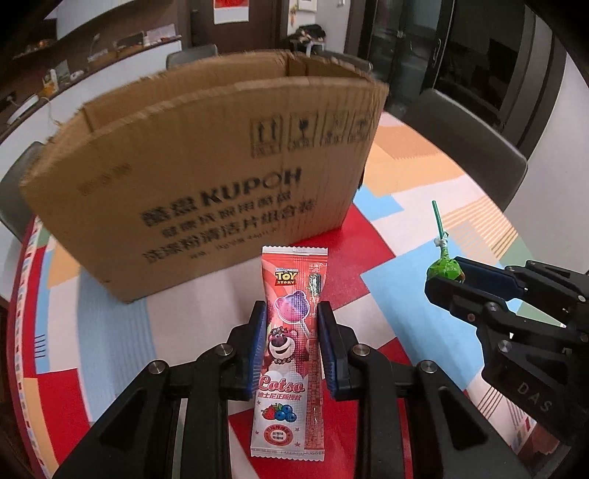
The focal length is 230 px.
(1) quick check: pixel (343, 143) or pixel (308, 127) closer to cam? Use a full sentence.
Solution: Between pixel (343, 143) and pixel (308, 127), the one more in the foreground is pixel (308, 127).
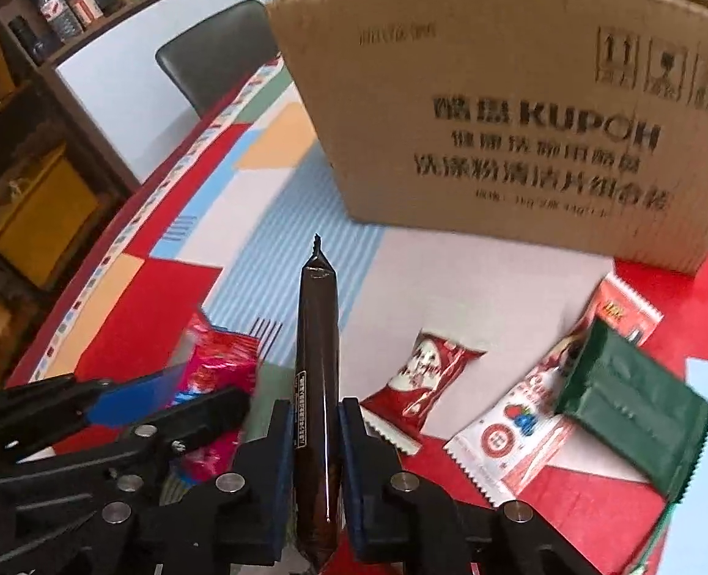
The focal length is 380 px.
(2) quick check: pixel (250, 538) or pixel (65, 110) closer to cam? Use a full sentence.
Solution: Between pixel (250, 538) and pixel (65, 110), the one more in the foreground is pixel (250, 538).
